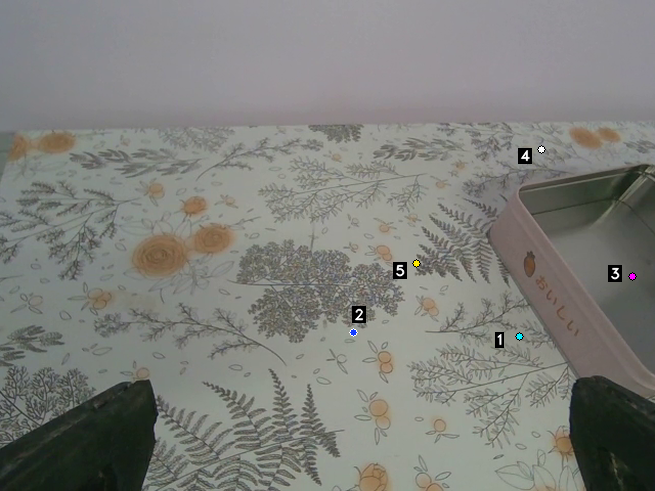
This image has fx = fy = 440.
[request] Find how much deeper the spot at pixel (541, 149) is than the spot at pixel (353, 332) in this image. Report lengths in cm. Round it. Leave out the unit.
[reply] 17
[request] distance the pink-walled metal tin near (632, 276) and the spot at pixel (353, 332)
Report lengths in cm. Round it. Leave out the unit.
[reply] 28
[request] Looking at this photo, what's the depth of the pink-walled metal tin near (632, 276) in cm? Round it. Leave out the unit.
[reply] 39
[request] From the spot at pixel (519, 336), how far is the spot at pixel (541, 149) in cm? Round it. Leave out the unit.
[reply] 25
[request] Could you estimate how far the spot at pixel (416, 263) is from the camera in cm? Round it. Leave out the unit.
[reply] 37
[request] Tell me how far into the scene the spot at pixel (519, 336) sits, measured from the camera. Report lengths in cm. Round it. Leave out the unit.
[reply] 34
